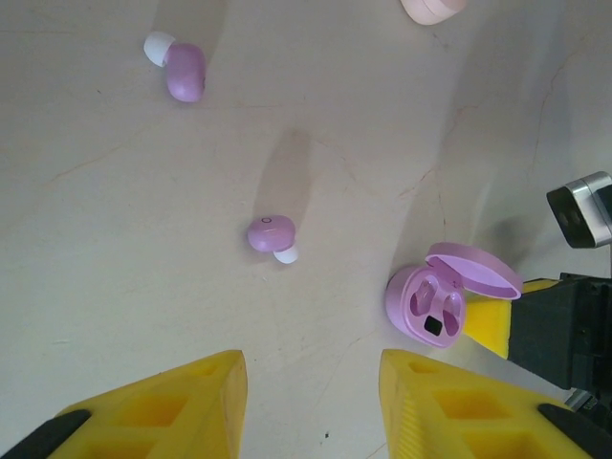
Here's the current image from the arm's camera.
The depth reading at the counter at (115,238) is 138mm.
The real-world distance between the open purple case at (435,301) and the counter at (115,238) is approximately 167mm.
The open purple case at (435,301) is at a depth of 213mm.
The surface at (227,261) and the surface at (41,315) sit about 68mm from each other.
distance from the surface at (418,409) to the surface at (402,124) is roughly 186mm
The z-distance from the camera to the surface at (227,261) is 163mm.
